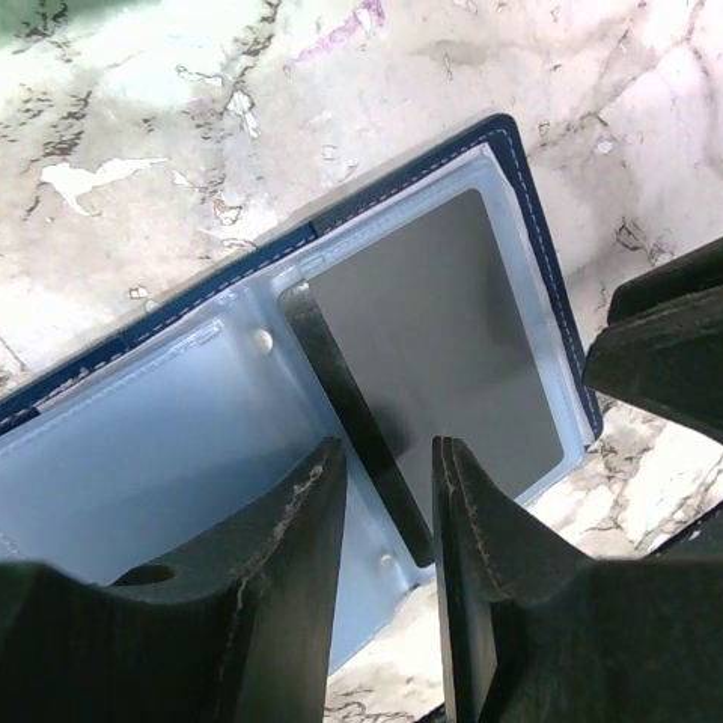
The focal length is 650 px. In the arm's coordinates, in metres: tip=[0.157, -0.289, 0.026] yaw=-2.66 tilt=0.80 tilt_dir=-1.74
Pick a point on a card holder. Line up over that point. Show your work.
Card holder: pixel (148, 437)
Spot straight below the gripper: (372, 438)
Gap right in the image ≈ -0.049 m
Gap up in the image ≈ 0.010 m
Image right, in the arm's axes = (cos(yaw), sin(yaw)) = (cos(-2.66), sin(-2.66)) = (-0.886, -0.463)
Image up, in the arm's axes = (-sin(yaw), cos(yaw)) = (0.463, -0.886)
Move = gap right * image right + gap up * image up = -0.049 * (-0.886, -0.463) + 0.010 * (0.463, -0.886) = (0.048, 0.014) m
Target = tip + move = (0.157, -0.289) + (0.048, 0.014) = (0.205, -0.275) m
Distance to move = sqrt(0.048^2 + 0.014^2) = 0.050 m
Lined up to begin with (within 0.02 m)? 0.050 >= 0.02, so no
